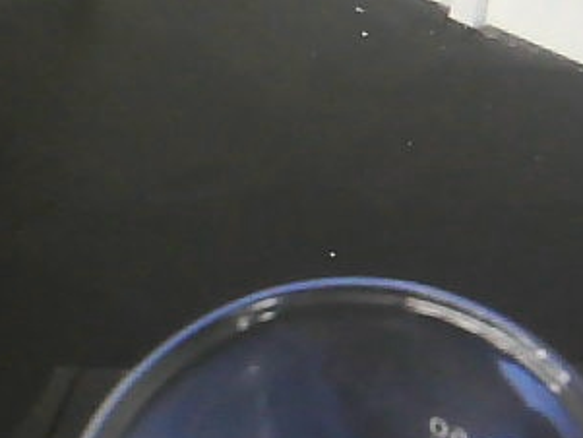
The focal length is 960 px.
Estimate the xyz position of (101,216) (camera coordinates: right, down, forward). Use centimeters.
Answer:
(-10.6, -0.2, 54.7)

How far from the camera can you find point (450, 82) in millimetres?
681

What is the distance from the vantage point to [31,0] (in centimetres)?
74.0

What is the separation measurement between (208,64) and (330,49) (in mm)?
93

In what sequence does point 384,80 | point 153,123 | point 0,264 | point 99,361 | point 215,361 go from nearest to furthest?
point 215,361 → point 99,361 → point 0,264 → point 153,123 → point 384,80

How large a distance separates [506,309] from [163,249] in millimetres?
187

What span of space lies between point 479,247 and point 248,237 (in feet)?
0.428

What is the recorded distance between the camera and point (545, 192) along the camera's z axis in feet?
1.906

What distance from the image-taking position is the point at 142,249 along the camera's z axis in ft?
1.728

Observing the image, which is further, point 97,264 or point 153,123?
point 153,123

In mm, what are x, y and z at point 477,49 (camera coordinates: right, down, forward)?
(142, -129, 721)

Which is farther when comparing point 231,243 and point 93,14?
point 93,14

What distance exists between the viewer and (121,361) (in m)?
0.464

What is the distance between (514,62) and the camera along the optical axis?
70.5 centimetres

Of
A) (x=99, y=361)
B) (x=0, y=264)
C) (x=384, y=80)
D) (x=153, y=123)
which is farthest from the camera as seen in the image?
(x=384, y=80)

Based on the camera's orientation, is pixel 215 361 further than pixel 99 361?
No

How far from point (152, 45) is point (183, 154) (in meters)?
0.137

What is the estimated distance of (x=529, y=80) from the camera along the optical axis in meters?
0.686

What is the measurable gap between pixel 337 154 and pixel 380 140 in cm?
3.3

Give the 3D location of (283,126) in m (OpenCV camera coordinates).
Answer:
(-0.005, -0.060, 0.624)

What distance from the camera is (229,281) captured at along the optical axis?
0.510 m

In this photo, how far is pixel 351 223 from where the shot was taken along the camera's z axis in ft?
1.806
